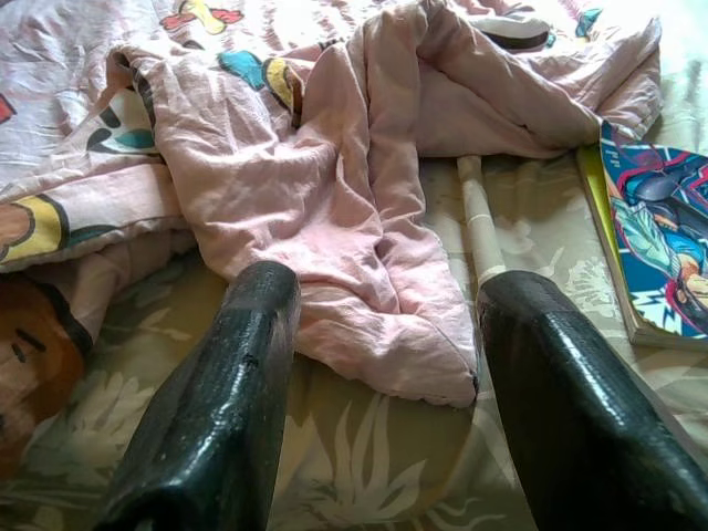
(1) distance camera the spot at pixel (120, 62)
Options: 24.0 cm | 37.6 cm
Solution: 37.6 cm
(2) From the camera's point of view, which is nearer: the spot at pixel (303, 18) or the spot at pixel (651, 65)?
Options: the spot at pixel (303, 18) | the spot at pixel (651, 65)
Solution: the spot at pixel (651, 65)
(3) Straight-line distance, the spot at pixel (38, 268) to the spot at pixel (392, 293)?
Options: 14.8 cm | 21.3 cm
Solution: 21.3 cm
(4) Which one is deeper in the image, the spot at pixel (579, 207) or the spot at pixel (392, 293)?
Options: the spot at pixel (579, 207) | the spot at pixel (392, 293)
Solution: the spot at pixel (579, 207)
